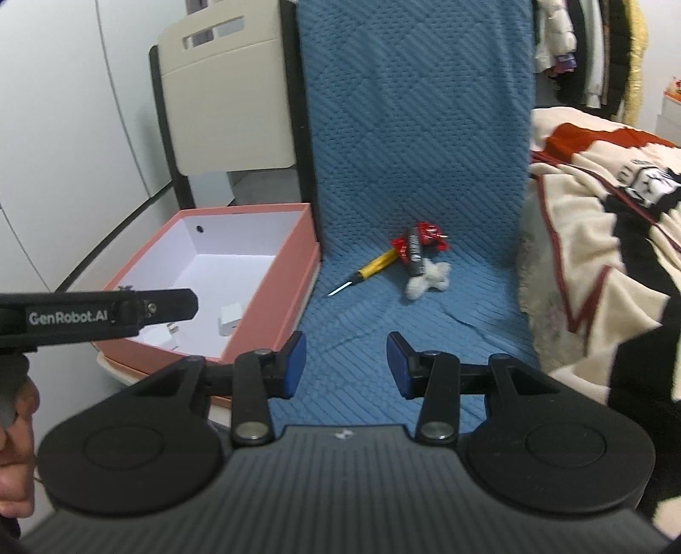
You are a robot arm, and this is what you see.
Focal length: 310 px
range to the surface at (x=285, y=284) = 46 centimeters.
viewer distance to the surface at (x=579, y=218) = 32 centimeters.
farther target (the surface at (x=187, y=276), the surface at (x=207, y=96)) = The surface at (x=187, y=276).
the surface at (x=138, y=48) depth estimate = 53 centimeters.
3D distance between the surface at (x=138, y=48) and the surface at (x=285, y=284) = 72 centimeters.
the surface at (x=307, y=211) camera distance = 55 centimeters.
